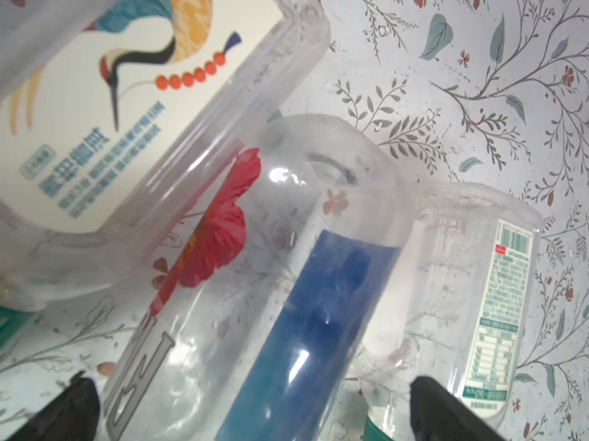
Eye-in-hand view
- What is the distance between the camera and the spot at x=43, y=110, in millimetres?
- approximately 65 mm
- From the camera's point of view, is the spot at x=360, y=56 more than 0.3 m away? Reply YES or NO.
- NO
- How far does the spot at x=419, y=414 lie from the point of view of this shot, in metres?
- approximately 0.100 m
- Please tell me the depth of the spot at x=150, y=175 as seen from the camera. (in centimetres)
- approximately 7.7 cm
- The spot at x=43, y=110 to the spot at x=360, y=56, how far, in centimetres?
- approximately 16.1 cm
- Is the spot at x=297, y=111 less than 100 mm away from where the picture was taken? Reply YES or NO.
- NO
